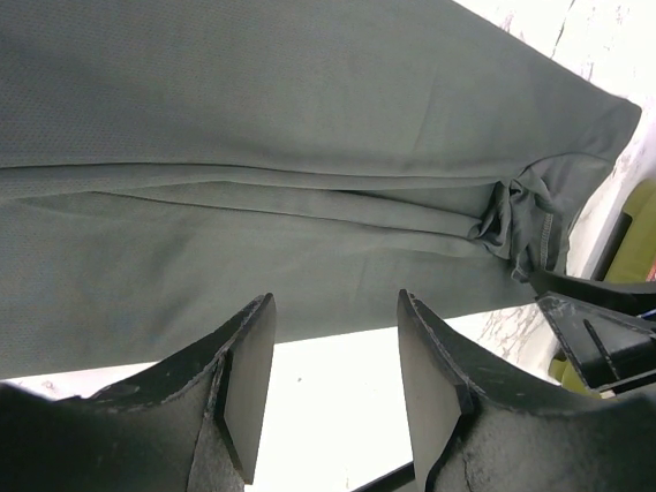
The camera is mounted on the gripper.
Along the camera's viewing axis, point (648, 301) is 13.8 inches out.
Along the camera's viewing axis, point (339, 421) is 15.0 inches out.
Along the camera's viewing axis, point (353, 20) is 9.0 inches out.
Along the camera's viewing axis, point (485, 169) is 13.4 inches out.
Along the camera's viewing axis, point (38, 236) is 7.3 inches out.
